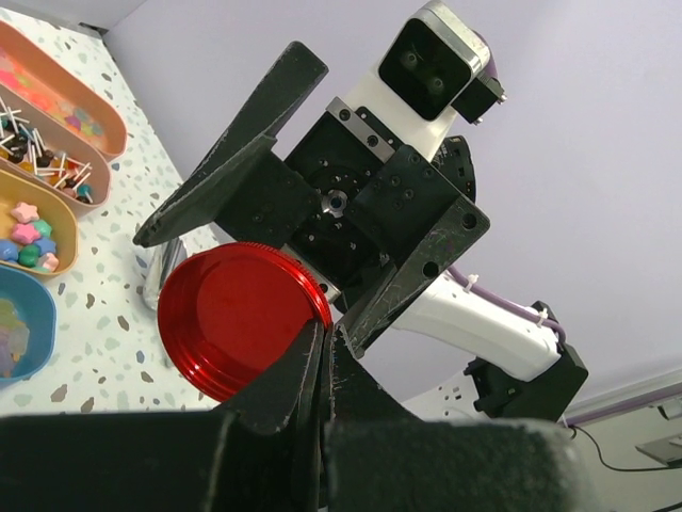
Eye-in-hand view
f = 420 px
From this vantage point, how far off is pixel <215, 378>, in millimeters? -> 162 millimeters.
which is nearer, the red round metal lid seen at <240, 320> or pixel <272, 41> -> The red round metal lid seen at <240, 320>.
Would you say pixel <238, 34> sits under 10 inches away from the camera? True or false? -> False.
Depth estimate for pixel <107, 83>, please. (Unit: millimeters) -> 675 millimeters.
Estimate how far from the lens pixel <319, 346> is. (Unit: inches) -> 4.5 inches.
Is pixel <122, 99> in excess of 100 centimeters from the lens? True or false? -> False.
